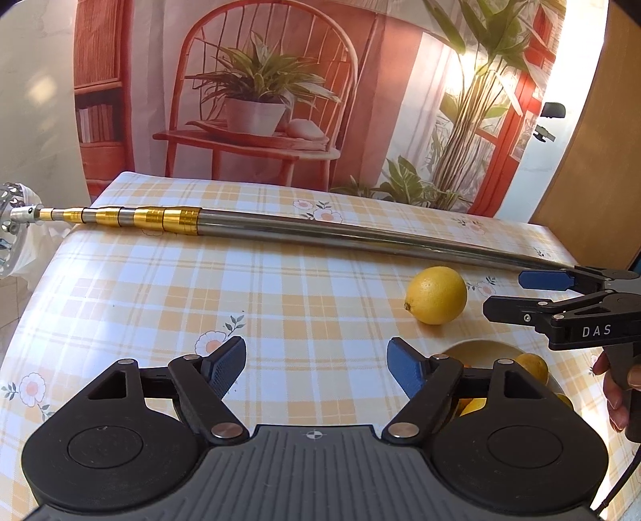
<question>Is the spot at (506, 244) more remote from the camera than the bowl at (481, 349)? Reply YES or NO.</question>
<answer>YES</answer>
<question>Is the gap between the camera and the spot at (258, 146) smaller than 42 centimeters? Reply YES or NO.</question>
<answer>NO</answer>
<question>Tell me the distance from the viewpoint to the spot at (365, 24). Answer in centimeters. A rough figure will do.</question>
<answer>The spot at (365, 24) sits about 46 centimeters away.</answer>
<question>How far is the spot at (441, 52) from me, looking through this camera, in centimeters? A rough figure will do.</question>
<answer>I'd say 49 centimeters.</answer>
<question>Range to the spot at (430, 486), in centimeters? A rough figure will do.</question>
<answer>4 centimeters.</answer>
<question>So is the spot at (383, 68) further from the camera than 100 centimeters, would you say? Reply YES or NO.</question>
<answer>NO</answer>
